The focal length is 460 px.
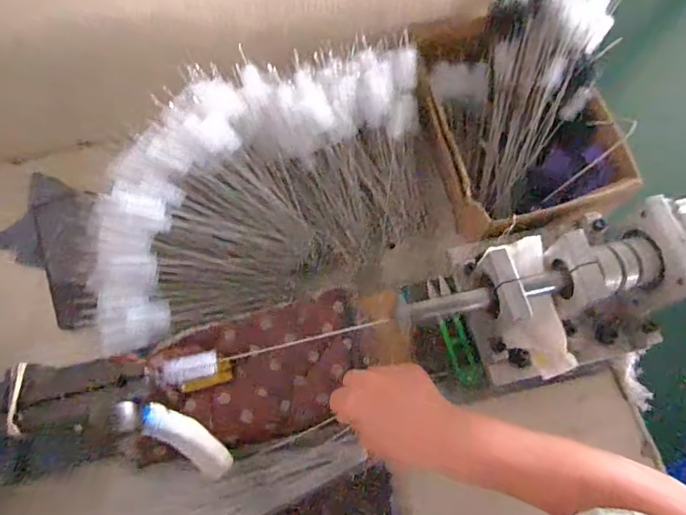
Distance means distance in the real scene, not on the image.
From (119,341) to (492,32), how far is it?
1.834 ft

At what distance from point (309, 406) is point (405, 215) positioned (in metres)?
0.252

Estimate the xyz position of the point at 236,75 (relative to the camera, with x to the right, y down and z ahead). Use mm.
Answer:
(-108, -184, 466)

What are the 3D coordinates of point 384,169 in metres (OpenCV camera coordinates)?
(0.048, -0.103, 0.534)

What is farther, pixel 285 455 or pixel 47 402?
pixel 285 455

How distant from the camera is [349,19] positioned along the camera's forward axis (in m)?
0.616

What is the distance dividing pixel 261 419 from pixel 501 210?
0.363 metres

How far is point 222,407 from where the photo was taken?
465 mm

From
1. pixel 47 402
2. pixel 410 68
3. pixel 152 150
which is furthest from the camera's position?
pixel 410 68

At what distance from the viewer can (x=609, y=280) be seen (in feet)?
1.299

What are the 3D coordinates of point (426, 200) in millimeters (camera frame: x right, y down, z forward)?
(103, -70, 571)

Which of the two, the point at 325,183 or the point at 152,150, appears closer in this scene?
the point at 152,150

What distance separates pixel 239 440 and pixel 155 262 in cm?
20.2

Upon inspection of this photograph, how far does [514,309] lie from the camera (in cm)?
36.9

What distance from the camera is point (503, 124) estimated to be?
1.853 ft

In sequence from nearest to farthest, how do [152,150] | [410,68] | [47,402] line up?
[47,402]
[152,150]
[410,68]

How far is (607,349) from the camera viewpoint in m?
0.458

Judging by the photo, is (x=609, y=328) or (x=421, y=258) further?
(x=421, y=258)

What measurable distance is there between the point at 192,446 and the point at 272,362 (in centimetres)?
10.7

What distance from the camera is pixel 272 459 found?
18.47 inches

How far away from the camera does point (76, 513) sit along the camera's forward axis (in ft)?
1.516

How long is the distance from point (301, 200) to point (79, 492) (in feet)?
1.244

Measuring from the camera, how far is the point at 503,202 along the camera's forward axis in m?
0.553
